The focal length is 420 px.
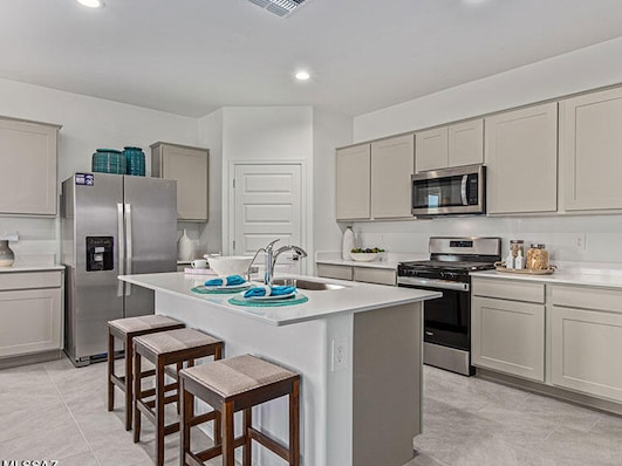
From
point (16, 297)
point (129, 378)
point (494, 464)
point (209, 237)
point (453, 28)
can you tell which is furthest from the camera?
point (209, 237)

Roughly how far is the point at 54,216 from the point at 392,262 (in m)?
3.55

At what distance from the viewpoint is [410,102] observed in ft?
15.7

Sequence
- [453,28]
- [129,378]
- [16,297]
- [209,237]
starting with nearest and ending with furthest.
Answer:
[129,378], [453,28], [16,297], [209,237]

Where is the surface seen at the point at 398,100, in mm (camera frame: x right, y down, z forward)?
(995, -1498, 4765)

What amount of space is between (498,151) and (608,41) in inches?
44.1

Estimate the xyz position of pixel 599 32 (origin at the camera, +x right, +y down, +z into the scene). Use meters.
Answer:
(2.15, -1.50, 3.09)

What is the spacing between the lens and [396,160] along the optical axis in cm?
457

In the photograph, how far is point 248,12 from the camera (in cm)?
294

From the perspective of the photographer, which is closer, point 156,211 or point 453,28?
point 453,28

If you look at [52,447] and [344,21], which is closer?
[52,447]

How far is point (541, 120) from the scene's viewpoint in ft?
11.0

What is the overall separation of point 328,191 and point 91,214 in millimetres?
2585

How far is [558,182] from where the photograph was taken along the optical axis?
3250 mm

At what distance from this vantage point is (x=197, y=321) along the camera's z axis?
2717 mm

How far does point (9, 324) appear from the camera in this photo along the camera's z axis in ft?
12.5

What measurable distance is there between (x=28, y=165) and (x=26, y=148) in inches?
6.4

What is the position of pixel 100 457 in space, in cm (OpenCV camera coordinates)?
(-113, 120, 230)

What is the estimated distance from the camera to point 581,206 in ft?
10.2

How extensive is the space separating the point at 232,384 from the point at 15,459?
1520 millimetres

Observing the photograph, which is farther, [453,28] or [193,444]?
[453,28]

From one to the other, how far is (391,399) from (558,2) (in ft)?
8.83

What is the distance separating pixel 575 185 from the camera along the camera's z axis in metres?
3.14
